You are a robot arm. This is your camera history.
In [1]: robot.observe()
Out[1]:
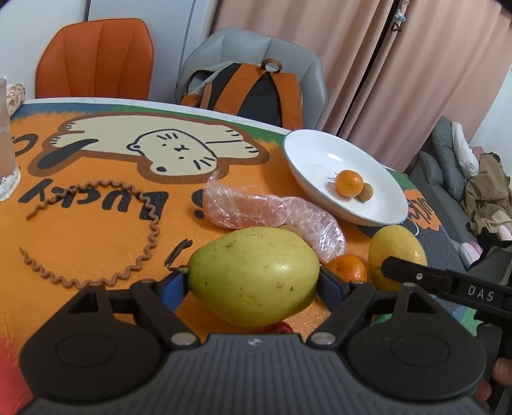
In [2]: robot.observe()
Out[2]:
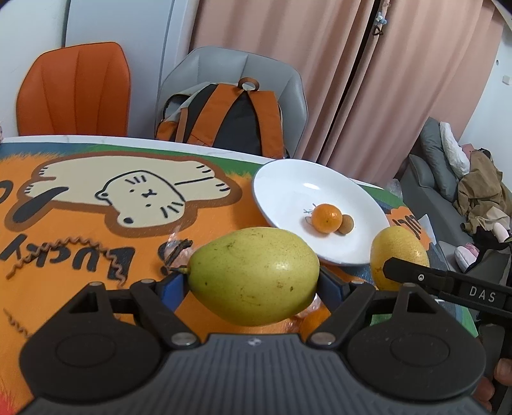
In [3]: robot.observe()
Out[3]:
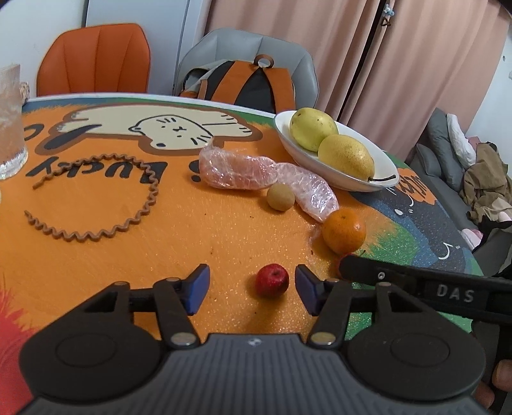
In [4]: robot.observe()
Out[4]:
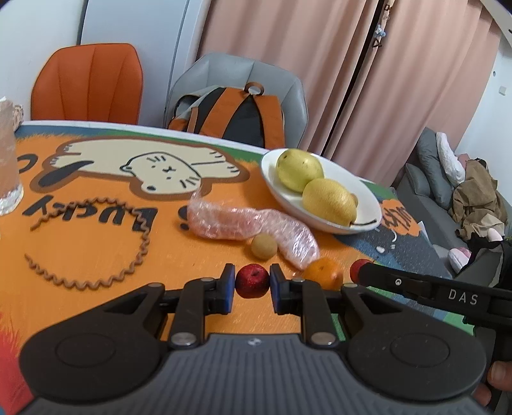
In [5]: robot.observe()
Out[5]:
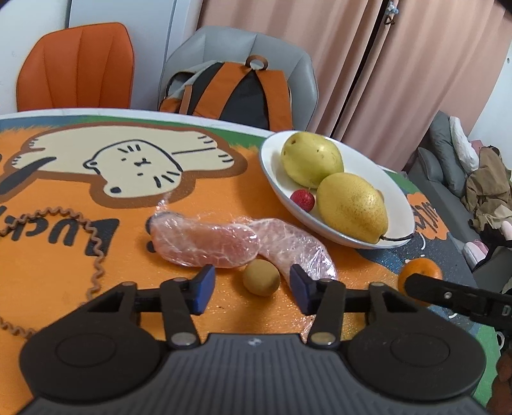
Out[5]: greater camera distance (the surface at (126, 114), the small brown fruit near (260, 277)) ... The surface at (126, 114).
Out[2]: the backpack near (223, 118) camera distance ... 60 cm.
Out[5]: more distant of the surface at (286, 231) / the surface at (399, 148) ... The surface at (399, 148).
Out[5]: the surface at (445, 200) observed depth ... 131 cm.
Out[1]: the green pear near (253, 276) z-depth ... 11 cm.
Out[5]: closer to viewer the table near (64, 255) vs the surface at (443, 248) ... The table near (64, 255).
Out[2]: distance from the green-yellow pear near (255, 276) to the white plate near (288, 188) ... 25 cm.
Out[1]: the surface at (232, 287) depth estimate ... 11 cm.
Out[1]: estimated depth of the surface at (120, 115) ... 32 cm.
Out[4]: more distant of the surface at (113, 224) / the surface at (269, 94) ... The surface at (269, 94).
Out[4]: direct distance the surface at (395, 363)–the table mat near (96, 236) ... 26 cm.
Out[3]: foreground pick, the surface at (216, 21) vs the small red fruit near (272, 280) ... The small red fruit near (272, 280).
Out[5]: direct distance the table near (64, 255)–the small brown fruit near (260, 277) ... 16 cm.
